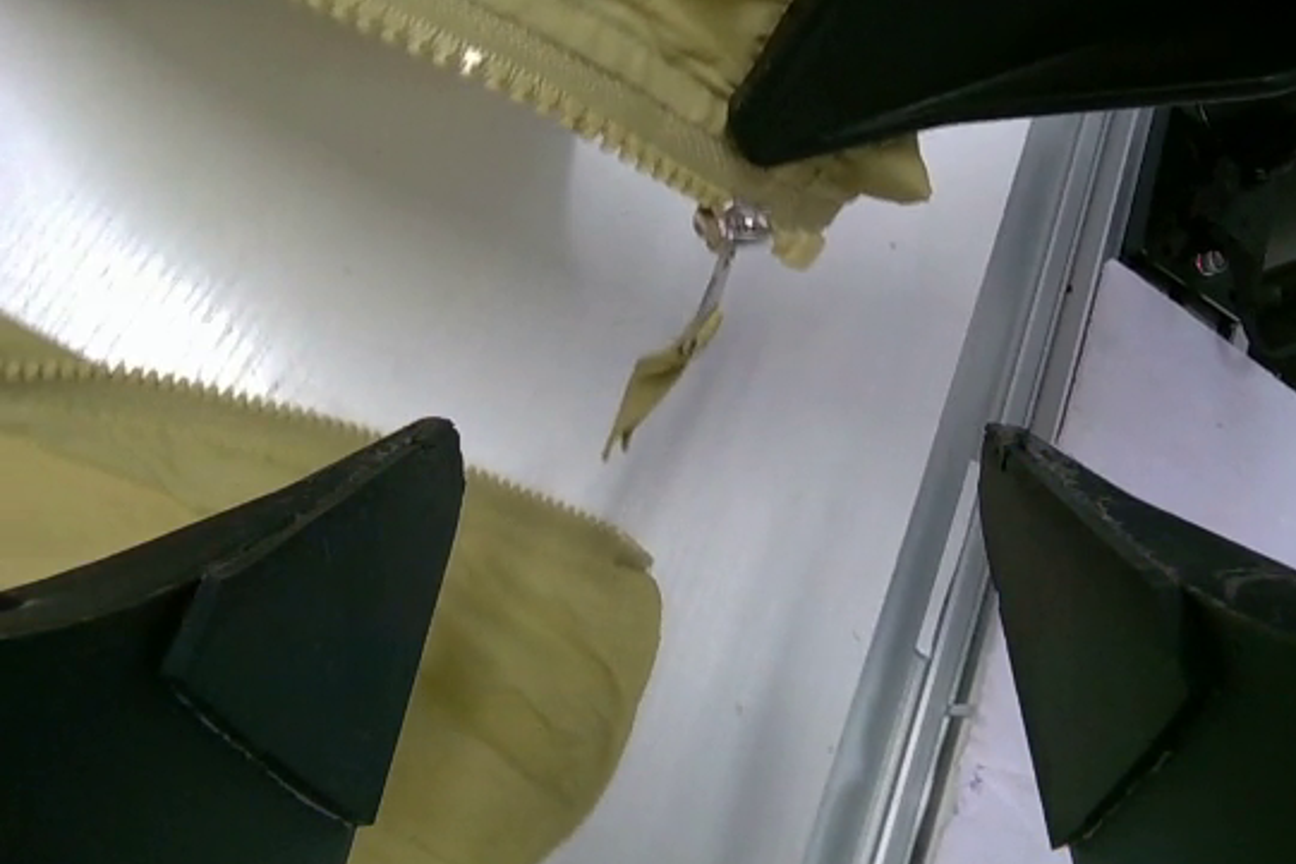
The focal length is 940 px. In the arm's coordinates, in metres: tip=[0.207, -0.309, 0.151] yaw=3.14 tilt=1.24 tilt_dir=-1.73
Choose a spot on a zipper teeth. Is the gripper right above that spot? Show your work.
Zipper teeth: at (39, 372)
Where the gripper would land: (534, 536)
Error right in the image: about -0.123 m
Error up in the image: about 0.032 m
Image right, in the arm's axes = (cos(yaw), sin(yaw)) = (cos(3.14), sin(3.14)) = (-1.000, 0.002)
Image up, in the arm's axes = (-sin(yaw), cos(yaw)) = (-0.002, -1.000)
Move = error right * image right + error up * image up = -0.123 * (-1.000, 0.002) + 0.032 * (-0.002, -1.000) = (0.123, -0.032) m
Target = tip + move = (0.207, -0.309) + (0.123, -0.032) = (0.330, -0.341) m
Length of the move = sqrt(0.123^2 + (-0.032)^2) = 0.127 m
Lined up (within 0.02 m)? 0.127 >= 0.02, so no
